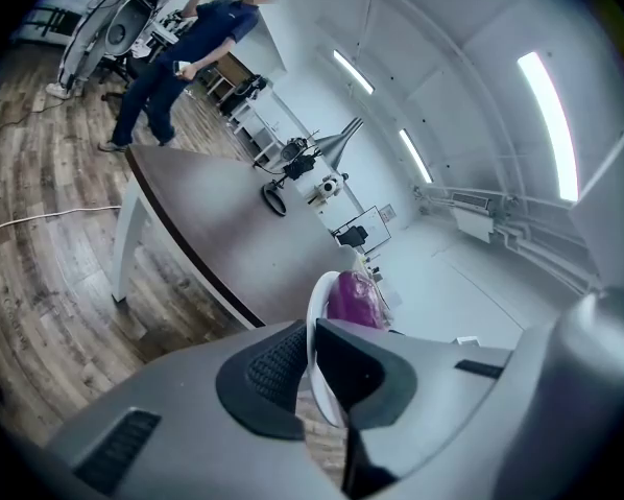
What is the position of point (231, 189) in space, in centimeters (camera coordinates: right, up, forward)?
(-23.6, 17.6, 41.1)

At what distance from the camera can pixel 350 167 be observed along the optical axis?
13.048 feet

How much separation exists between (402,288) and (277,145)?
4410 mm

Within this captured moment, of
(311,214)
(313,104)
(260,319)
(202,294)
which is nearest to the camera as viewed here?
(260,319)

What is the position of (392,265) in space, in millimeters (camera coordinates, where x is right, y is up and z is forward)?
(1973, -392, 3623)

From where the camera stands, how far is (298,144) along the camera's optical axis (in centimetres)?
300.3

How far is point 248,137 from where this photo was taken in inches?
141.91

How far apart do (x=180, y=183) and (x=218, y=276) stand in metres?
0.21

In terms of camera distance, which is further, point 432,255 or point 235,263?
point 432,255

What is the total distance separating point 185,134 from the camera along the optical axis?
144.5 cm

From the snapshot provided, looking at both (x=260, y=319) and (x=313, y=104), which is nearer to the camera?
(x=260, y=319)

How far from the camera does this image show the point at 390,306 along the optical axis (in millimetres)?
2432

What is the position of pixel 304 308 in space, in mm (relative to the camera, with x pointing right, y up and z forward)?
(-20, -152, 397)

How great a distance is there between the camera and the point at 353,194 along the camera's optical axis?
13.875 feet

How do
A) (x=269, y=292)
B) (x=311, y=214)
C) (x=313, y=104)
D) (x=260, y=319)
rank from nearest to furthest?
(x=260, y=319) → (x=269, y=292) → (x=311, y=214) → (x=313, y=104)

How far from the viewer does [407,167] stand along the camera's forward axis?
146.19 inches

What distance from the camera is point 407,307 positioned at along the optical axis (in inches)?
100.50

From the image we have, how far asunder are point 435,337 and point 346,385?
2797mm

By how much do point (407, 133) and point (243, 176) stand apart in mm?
3360

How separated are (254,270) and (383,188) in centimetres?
476.0

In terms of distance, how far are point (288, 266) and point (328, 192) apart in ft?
11.31

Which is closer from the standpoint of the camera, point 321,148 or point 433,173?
point 321,148

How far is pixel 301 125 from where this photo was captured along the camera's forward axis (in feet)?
11.68
